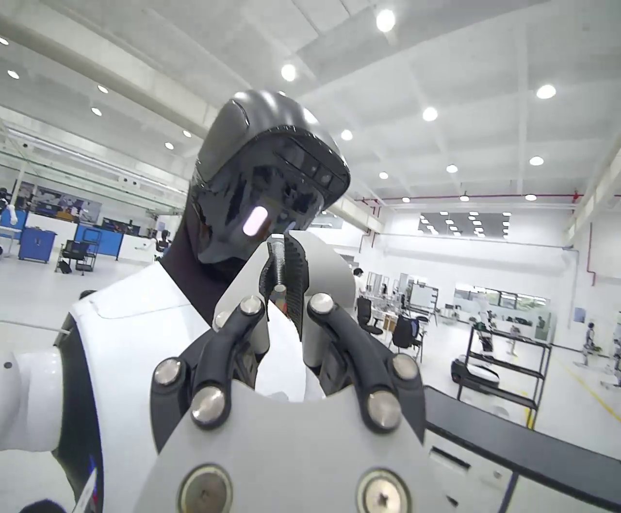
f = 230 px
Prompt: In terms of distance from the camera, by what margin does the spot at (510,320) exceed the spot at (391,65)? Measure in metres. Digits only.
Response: 1.60

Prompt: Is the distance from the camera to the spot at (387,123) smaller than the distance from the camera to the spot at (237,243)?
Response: no

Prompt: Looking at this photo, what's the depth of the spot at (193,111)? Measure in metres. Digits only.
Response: 4.61

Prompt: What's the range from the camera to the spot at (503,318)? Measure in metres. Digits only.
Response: 5.19

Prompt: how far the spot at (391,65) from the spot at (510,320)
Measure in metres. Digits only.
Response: 5.98

